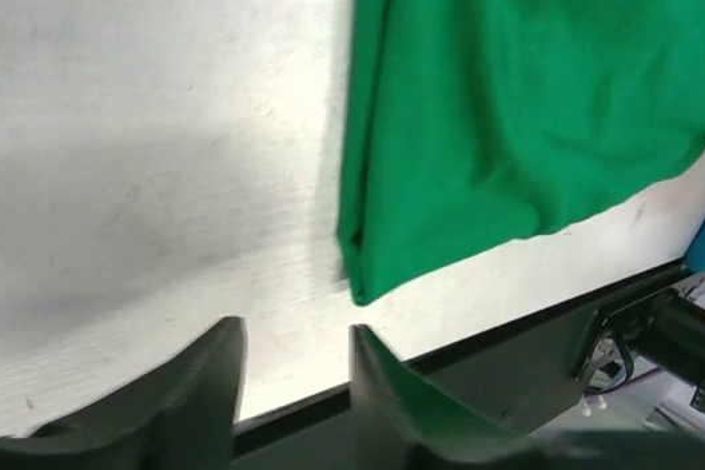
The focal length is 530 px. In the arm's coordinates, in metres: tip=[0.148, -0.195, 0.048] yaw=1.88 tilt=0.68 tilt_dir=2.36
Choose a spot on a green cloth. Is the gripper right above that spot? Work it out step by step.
Green cloth: pixel (533, 83)
Going straight down, the gripper lands at: (232, 273)
Error right in the image ≈ 0.127 m
Error up in the image ≈ 0.047 m
Image right, in the arm's axes = (cos(yaw), sin(yaw)) = (cos(1.88), sin(1.88)) = (-0.304, 0.953)
Image up, in the arm's axes = (-sin(yaw), cos(yaw)) = (-0.953, -0.304)
Move = error right · image right + error up · image up = 0.127 · (-0.304, 0.953) + 0.047 · (-0.953, -0.304) = (-0.083, 0.107) m
Target = tip + move = (0.148, -0.195) + (-0.083, 0.107) = (0.065, -0.088) m
Length of the move = √((-0.083)² + 0.107²) = 0.135 m
Lined up (within 0.02 m)? 0.135 ≥ 0.02, so no
